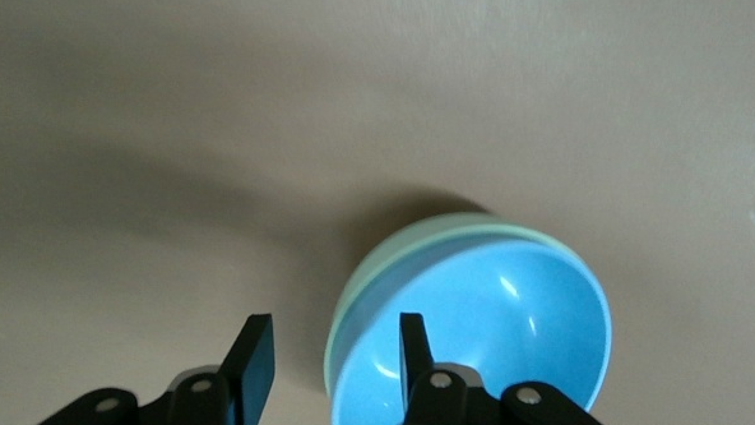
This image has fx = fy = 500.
From the hand's current position, the blue bowl at column 512, row 306 is to the right.
In this image, the depth of the blue bowl at column 512, row 306 is roughly 26.3 cm.
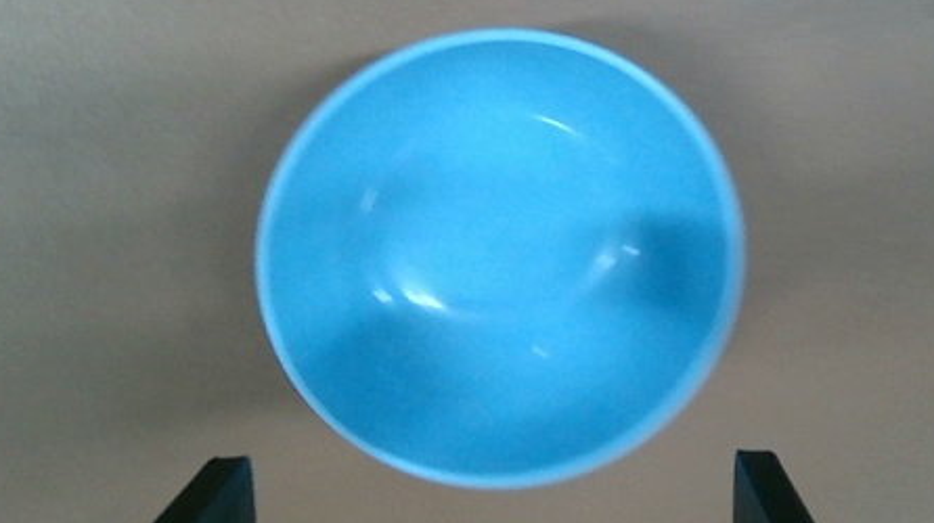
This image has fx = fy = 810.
In this image, the depth of the blue bowl at column 497, row 264 is roughly 27.0 cm.
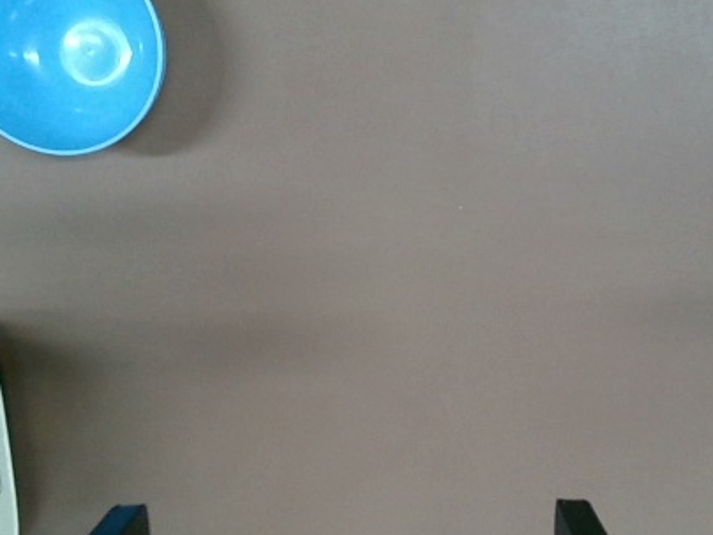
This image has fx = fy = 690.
In this image, the depth of the blue bowl at column 50, row 23 is roughly 45.8 cm.
